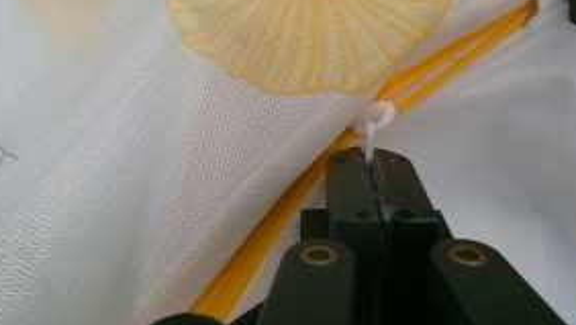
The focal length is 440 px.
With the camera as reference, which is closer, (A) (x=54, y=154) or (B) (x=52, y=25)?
(A) (x=54, y=154)

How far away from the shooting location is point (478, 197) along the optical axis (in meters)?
0.156

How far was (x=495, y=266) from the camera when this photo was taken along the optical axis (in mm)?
66

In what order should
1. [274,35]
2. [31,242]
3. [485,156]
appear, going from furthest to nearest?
[485,156] → [274,35] → [31,242]

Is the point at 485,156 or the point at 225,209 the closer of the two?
the point at 225,209

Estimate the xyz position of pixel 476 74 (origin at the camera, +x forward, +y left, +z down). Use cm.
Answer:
(16.0, -7.0, -3.2)

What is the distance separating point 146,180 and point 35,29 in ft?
0.199

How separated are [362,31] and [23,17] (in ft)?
0.298

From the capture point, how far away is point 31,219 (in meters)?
0.083

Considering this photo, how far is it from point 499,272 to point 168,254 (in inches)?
2.57

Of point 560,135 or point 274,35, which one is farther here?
point 560,135

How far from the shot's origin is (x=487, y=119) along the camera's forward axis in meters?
0.160

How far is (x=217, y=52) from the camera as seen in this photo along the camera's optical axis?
108 millimetres

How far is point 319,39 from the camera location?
120mm

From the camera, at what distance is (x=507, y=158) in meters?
0.163

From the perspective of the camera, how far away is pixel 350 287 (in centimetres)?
6.4

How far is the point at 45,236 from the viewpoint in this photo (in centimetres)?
8.3

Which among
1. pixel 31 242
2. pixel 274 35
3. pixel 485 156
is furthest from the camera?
pixel 485 156

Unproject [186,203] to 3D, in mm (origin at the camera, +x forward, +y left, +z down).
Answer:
(98, 22, 9)

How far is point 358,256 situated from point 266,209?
0.034 m

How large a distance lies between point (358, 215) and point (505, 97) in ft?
0.371

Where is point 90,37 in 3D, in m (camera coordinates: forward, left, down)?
(0.126, 0.054, -0.034)

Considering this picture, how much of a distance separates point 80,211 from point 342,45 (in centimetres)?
7.6
